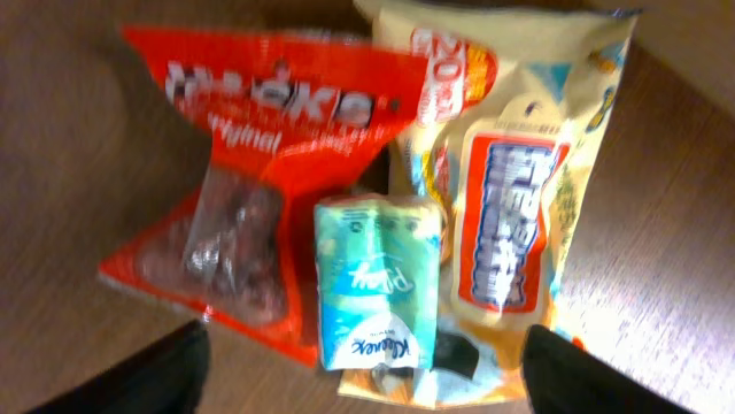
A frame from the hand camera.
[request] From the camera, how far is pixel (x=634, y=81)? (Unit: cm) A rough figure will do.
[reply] Looks like 23 cm.
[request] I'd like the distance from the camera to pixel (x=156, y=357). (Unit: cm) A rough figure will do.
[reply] About 7 cm.
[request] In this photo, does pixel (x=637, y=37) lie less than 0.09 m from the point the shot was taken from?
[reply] No.
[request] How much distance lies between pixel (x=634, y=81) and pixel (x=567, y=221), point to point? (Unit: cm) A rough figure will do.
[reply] About 13 cm.
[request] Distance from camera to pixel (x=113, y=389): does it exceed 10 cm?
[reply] No.
